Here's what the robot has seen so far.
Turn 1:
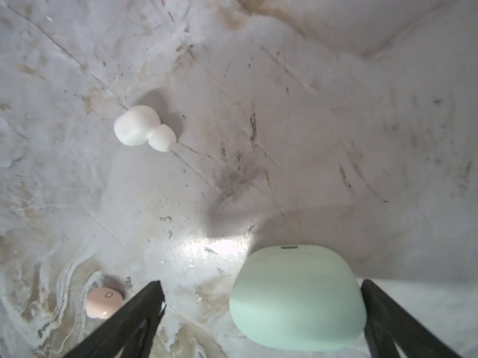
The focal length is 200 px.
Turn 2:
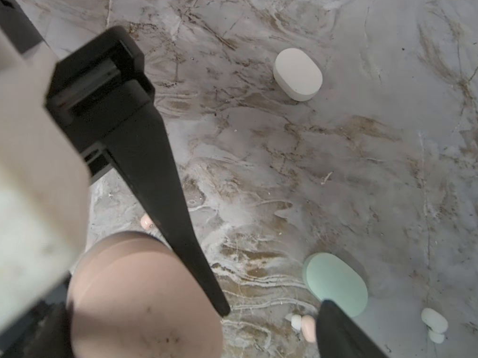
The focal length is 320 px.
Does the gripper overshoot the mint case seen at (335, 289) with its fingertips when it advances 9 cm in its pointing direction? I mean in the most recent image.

No.

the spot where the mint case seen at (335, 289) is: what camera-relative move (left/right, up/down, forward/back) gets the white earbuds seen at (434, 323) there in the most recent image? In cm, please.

Left by 9.3 cm; up by 2.9 cm; forward by 0.0 cm.

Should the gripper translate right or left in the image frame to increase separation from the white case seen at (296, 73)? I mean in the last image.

Left.

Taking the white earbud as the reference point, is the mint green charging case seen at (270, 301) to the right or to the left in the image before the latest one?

Right.

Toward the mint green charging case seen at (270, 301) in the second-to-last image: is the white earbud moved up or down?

Down.

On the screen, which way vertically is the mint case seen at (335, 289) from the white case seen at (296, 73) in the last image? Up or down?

Down.

